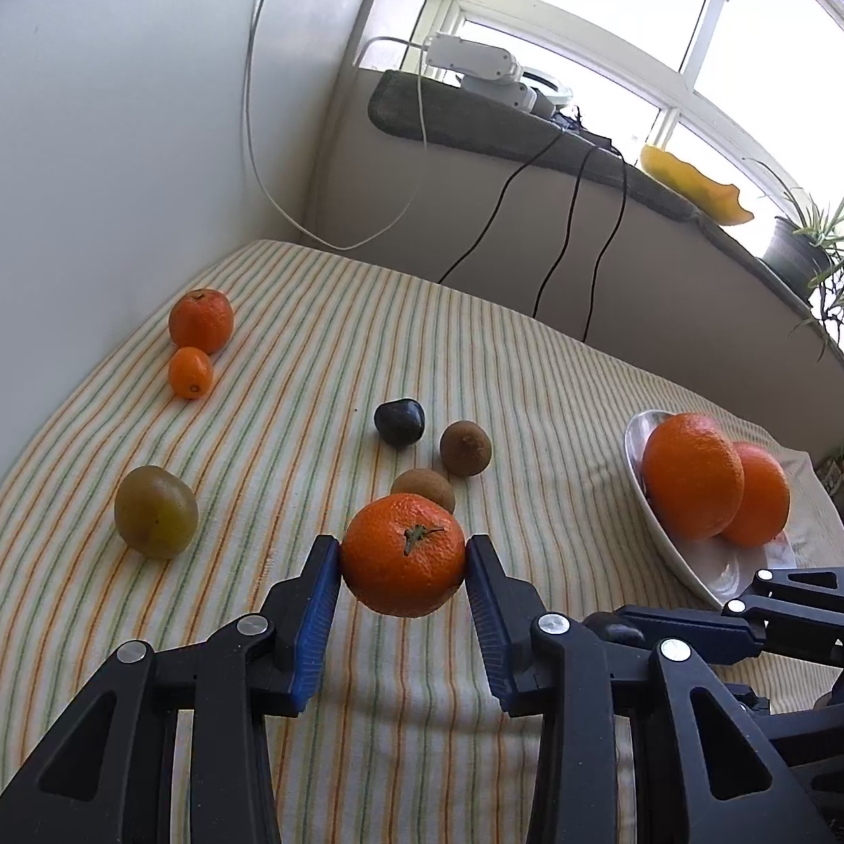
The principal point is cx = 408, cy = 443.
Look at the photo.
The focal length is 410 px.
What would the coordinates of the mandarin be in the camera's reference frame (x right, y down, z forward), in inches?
(0.0, 1.2, 4.1)

